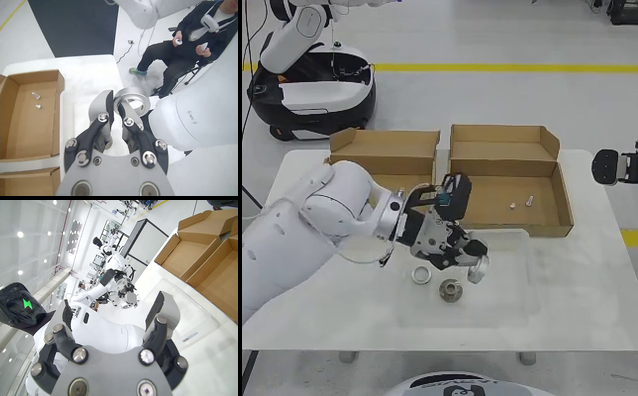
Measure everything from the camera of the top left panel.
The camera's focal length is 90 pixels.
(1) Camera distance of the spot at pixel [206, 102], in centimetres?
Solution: Approximately 19.8 centimetres.
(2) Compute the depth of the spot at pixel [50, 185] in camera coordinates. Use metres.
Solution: Close to 0.251 metres.
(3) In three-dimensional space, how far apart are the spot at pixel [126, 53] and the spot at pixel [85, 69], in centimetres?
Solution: Just about 141.8 centimetres.
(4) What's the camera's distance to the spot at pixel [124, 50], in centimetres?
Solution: That's 167.4 centimetres.
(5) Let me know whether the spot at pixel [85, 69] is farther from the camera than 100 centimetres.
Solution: No
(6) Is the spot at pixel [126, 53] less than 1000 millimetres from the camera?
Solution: No
